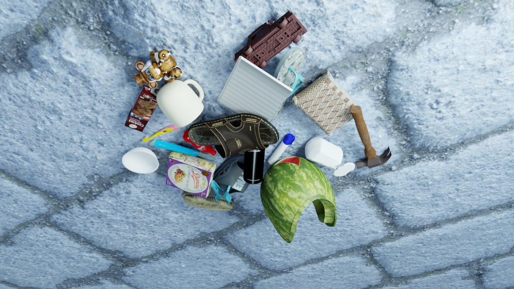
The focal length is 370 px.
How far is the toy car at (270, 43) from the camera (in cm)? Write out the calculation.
Endpoints: (235, 61), (295, 16)
Physical span ≈ 17.2 cm
Span in pixels = √((295 − 235)² + (61 − 16)²) = 75 px
Distance = focal length × physical span ÷ span in pixels = 370 × 17.2 ÷ 75 = 84.9 cm
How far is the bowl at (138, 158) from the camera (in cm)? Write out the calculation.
Endpoints: (121, 160), (158, 160)
Physical span ≈ 11.3 cm
Span in pixels = 158 − 121 = 37 px
Distance = focal length × physical span ÷ span in pixels = 370 × 11.3 ÷ 37 = 113.0 cm
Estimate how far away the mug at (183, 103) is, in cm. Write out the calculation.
Endpoints: (180, 80), (180, 127)
Physical span ≈ 12.2 cm
Span in pixels = 127 − 80 = 47 px
Distance = focal length × physical span ÷ span in pixels = 370 × 12.2 ÷ 47 = 96.0 cm
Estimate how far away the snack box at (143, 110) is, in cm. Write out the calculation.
Endpoints: (154, 89), (134, 129)
Physical span ≈ 12.3 cm
Span in pixels = √((154 − 134)² + (129 − 89)²) = 45 px
Distance = focal length × physical span ÷ span in pixels = 370 × 12.3 ÷ 45 = 101.1 cm
